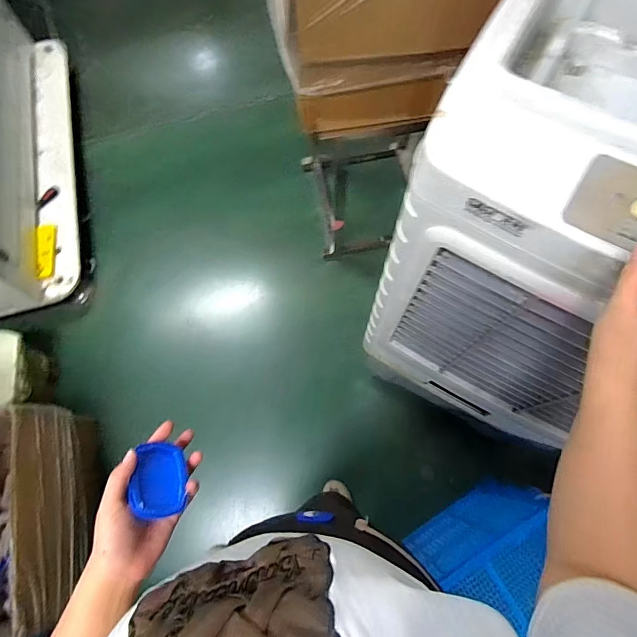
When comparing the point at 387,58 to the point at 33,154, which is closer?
the point at 387,58

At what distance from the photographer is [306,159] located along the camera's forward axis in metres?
1.694

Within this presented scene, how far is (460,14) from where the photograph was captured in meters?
0.762

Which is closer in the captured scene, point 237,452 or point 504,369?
point 504,369

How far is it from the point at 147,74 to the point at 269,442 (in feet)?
6.816

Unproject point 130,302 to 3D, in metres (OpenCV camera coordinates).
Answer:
(-0.786, -0.068, 1.631)

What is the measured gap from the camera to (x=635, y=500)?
1.104 ft

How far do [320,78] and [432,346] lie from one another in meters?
0.637

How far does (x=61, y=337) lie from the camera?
58.88 inches

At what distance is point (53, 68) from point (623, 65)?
2.235 meters

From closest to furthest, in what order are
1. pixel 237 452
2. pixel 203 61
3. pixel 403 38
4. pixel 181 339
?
pixel 403 38, pixel 237 452, pixel 181 339, pixel 203 61

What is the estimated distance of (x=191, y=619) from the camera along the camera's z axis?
9.68 inches

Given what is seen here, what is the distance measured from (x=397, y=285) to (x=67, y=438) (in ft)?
3.429

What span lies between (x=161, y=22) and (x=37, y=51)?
759mm

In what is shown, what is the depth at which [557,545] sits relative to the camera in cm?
36.7

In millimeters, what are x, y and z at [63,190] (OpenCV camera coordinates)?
(-1027, -516, 1571)

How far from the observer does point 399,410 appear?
1421 mm

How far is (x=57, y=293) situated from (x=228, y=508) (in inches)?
39.41

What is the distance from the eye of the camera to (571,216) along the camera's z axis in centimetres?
39.7

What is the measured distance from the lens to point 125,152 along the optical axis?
1798mm

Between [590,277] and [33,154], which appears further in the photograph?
[33,154]

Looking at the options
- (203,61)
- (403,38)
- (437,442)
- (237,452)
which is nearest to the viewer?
(403,38)

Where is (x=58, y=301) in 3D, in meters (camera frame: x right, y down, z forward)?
(-0.984, -0.063, 1.472)
